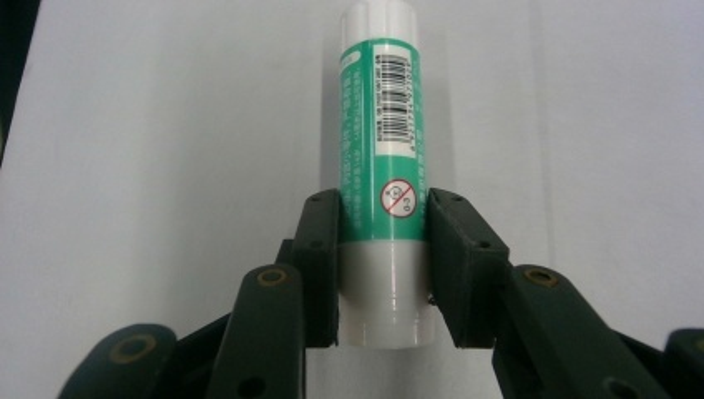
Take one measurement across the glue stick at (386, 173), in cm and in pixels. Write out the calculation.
Actual size: about 2.1 cm
Opposite edges: (340, 175), (423, 173)
Size in the image = sqrt((423 - 340)^2 + (175 - 173)^2) = 83 px
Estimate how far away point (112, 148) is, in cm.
13.4
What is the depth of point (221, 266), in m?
0.125
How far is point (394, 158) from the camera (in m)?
0.087
